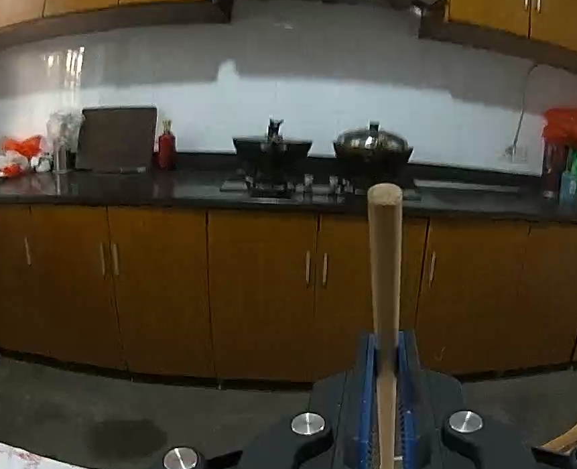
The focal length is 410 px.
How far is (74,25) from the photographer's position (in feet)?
5.253

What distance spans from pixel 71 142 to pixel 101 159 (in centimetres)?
20.3

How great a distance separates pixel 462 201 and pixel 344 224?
0.514 m

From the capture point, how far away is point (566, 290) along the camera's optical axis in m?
1.436

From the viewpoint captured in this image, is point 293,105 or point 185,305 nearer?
point 185,305

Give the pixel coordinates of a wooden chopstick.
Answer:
[386, 273]

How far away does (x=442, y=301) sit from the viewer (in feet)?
4.783

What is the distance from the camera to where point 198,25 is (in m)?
1.778

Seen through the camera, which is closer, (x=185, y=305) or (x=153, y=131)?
(x=185, y=305)

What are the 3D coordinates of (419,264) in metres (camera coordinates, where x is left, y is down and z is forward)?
(-0.467, 0.107, 1.423)

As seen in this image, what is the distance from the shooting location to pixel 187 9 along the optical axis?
1537 millimetres

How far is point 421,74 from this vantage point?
5.891 feet

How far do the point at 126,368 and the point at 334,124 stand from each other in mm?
1410

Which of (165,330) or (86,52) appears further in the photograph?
(86,52)

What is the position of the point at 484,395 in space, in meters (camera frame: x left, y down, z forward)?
(-0.773, 0.671, 1.463)

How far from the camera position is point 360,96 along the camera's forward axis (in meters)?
1.834

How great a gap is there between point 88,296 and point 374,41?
1.658 metres

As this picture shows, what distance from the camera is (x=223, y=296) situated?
1.465 metres
